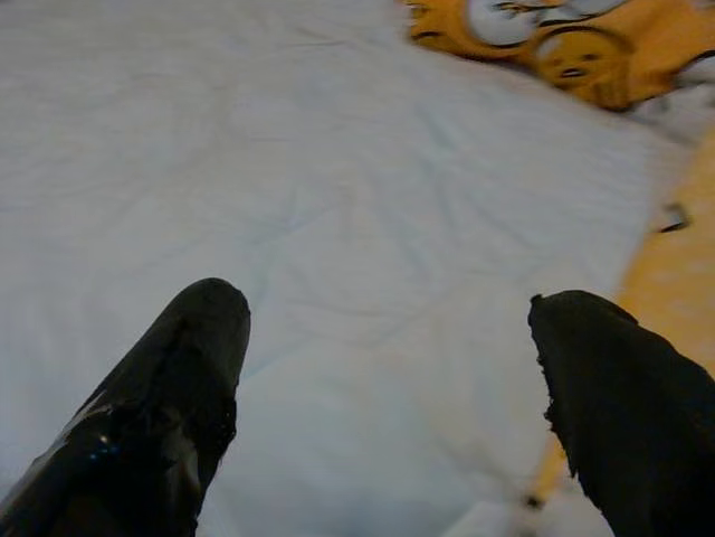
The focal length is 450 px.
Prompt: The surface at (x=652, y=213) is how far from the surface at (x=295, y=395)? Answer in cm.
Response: Around 30.1 cm.

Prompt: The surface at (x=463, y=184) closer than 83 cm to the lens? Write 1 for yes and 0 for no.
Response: 1

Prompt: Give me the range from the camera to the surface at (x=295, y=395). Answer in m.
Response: 0.258 m, roughly.

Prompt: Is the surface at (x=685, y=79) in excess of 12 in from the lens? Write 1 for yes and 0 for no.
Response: 1

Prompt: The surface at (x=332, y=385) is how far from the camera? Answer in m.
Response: It's about 0.260 m away.

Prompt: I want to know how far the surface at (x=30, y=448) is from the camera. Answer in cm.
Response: It's roughly 25.2 cm from the lens.

